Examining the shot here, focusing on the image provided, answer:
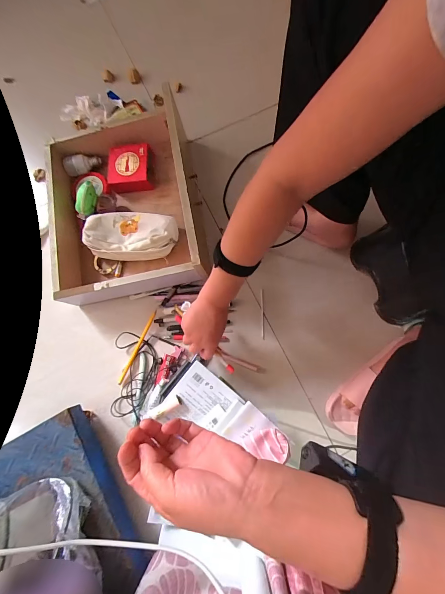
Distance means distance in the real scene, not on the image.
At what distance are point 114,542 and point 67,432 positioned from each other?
19.7 centimetres

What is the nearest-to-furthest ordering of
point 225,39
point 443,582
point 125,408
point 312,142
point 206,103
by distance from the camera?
1. point 443,582
2. point 312,142
3. point 125,408
4. point 225,39
5. point 206,103

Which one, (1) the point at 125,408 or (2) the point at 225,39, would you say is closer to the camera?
(1) the point at 125,408

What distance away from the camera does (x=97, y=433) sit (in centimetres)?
56.4

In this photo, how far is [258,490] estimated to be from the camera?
21.1 centimetres

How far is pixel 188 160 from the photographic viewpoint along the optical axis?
28.27 inches

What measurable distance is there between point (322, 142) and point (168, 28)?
85.3 centimetres

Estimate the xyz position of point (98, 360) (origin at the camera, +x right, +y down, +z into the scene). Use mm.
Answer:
(-266, 136, 600)

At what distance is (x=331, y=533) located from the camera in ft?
0.64

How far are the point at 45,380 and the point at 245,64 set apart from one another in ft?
3.47

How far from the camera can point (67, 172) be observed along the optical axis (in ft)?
2.15

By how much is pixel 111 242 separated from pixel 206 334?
296 mm

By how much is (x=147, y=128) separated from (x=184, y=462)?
66.4cm

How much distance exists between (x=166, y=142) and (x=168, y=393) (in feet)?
1.85

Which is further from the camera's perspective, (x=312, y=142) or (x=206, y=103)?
(x=206, y=103)

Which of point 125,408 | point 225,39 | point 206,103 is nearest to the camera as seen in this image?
point 125,408

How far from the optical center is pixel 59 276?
56.7 cm

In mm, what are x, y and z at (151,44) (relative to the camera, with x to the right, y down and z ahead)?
(-208, -742, 818)

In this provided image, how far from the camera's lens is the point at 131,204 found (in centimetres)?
66.1

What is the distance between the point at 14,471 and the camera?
19.15 inches

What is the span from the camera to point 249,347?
60.2 cm

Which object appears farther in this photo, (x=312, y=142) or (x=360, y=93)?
(x=312, y=142)

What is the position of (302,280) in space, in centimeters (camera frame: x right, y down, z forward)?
(18.3, -3.7, 63.7)
